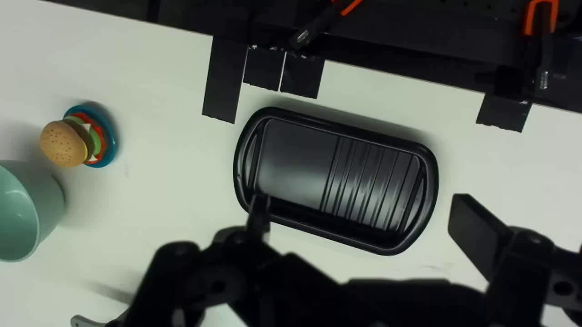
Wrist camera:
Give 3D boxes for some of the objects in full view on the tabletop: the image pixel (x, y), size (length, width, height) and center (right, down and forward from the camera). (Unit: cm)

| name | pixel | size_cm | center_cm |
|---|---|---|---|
| blue toy plate | [97, 114] | [9.6, 5.8, 1.7] | [-29.6, -4.3, 51.1] |

